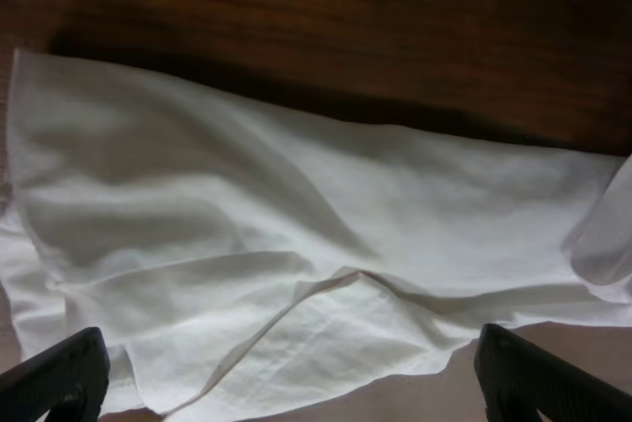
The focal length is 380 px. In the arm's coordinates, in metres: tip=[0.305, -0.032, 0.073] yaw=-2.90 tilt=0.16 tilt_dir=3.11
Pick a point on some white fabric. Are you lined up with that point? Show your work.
White fabric: at (287, 250)
Spot straight below the gripper: (268, 222)
Error right in the image ≈ 0.008 m
Error up in the image ≈ -0.015 m
Image right, in the arm's axes = (cos(yaw), sin(yaw)) = (cos(-2.90), sin(-2.90)) = (-0.971, -0.239)
Image up, in the arm's axes = (-sin(yaw), cos(yaw)) = (0.239, -0.971)
Move = error right × image right + error up × image up = 0.008 × (-0.971, -0.239) + (-0.015) × (0.239, -0.971) = (-0.011, 0.013) m
Target = tip + move = (0.305, -0.032) + (-0.011, 0.013) = (0.294, -0.019) m
Length of the move = √((-0.011)² + 0.013²) = 0.017 m
Lined up (within 0.02 m)? 0.017 < 0.02, so yes
